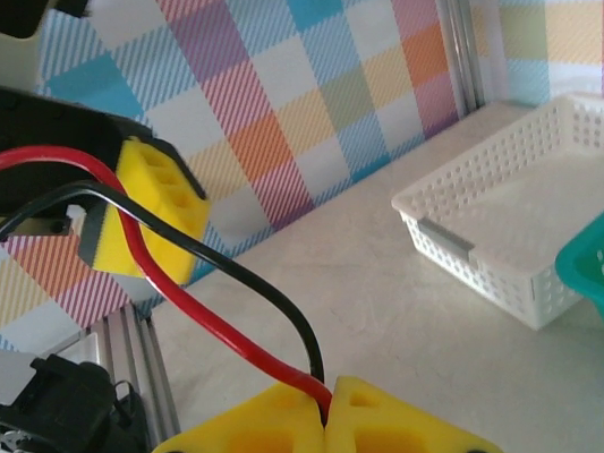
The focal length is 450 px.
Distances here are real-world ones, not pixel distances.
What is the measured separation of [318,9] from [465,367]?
1.834 feet

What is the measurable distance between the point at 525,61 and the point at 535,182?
26.8 centimetres

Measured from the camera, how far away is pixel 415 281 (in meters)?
0.520

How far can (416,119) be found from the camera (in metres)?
0.841

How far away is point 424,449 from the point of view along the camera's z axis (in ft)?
0.215

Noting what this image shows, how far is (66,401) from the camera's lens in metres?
0.381

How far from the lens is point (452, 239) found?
0.427 m

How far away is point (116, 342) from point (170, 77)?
1.280ft

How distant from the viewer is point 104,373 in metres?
0.422

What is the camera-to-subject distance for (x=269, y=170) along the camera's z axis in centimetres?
74.9

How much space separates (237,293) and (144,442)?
0.743ft

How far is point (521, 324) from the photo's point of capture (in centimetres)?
41.8

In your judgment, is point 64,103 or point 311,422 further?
point 64,103

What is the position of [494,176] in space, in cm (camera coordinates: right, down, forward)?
(25.4, -6.6, 57.8)

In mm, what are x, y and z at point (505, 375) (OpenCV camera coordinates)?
(181, 132, 384)

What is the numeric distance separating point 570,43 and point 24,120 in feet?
2.357

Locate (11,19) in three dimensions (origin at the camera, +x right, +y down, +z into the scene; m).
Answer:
(-0.099, -0.071, 0.156)

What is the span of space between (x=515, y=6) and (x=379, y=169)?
341 mm

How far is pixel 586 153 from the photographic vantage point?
0.574m

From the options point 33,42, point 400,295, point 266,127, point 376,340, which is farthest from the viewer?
point 266,127

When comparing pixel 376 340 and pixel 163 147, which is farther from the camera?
pixel 376 340

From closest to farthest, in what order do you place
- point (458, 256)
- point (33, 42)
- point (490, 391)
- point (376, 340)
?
point (33, 42), point (490, 391), point (458, 256), point (376, 340)

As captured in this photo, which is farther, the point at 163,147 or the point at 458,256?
the point at 458,256
